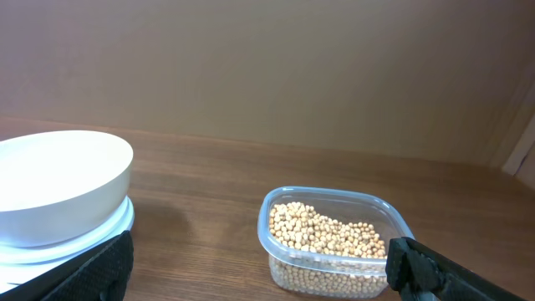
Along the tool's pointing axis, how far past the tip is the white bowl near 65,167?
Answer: 0.24 m
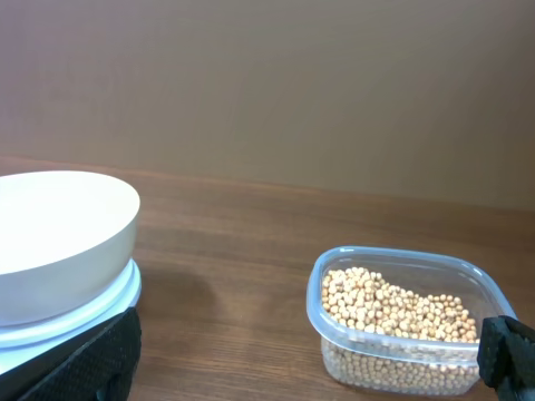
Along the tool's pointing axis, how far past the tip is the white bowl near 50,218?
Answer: 0.24 m
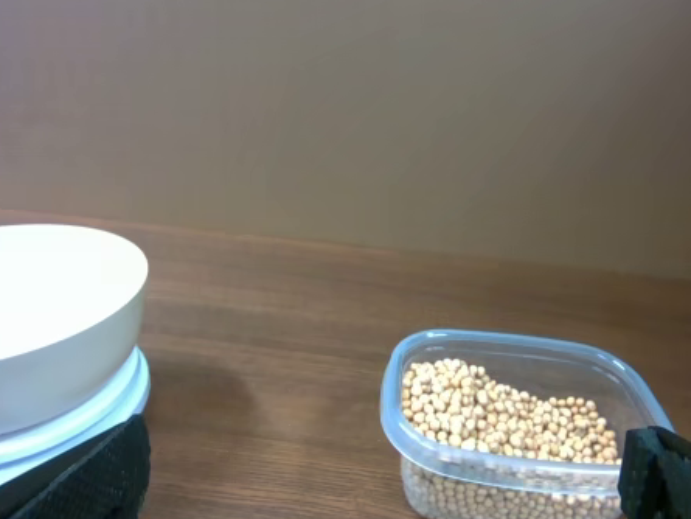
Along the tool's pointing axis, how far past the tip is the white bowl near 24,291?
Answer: 0.24 m
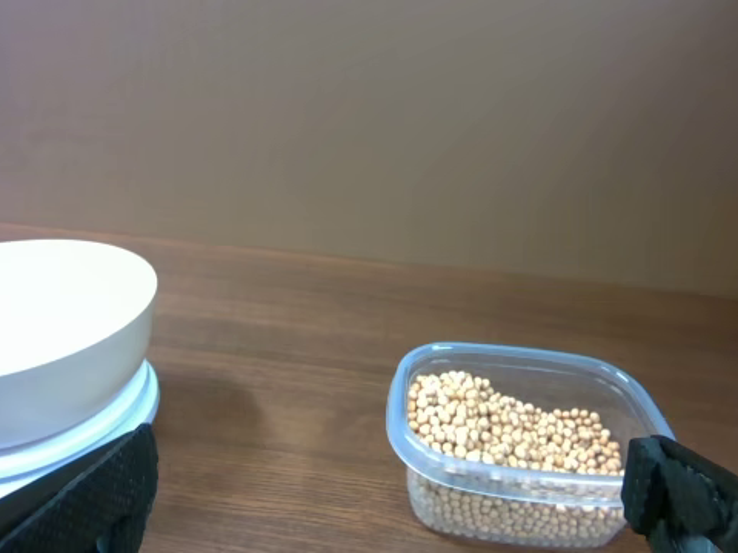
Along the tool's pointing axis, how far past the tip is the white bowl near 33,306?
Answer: 0.24 m
